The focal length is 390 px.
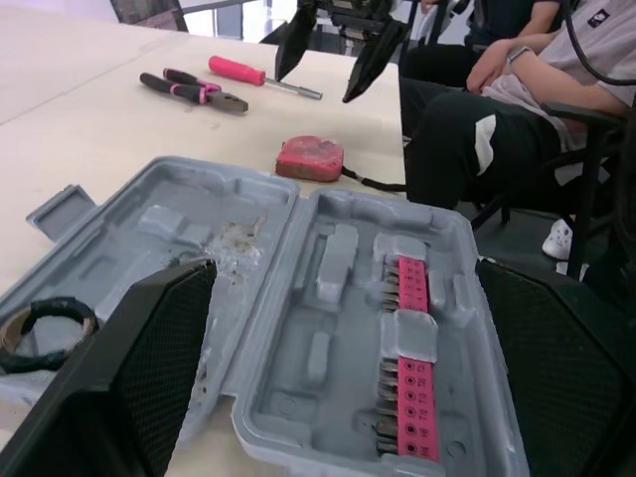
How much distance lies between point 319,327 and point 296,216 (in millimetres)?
91

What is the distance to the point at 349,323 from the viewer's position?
21.7 cm

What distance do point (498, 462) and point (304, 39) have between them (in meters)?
0.348

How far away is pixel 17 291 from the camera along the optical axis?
197 millimetres

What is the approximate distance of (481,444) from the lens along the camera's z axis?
0.565 feet

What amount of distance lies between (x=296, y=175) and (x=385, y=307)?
16.6 cm

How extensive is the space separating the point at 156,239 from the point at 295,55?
0.217 metres

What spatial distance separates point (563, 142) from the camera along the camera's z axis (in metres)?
0.852

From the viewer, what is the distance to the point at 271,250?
24.7 centimetres

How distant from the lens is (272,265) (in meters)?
0.238

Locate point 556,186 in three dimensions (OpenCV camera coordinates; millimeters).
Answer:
(543, -121, 872)

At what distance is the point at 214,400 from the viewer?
6.67 inches

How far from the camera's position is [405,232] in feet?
0.960

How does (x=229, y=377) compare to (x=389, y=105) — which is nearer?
(x=229, y=377)

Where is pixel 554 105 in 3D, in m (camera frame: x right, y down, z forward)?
(0.485, -0.274, 0.786)

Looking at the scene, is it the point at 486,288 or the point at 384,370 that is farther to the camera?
the point at 384,370

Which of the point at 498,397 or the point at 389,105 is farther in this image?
the point at 389,105

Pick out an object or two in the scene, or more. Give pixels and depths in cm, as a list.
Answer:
- seated person (497, 110): 81.4 cm
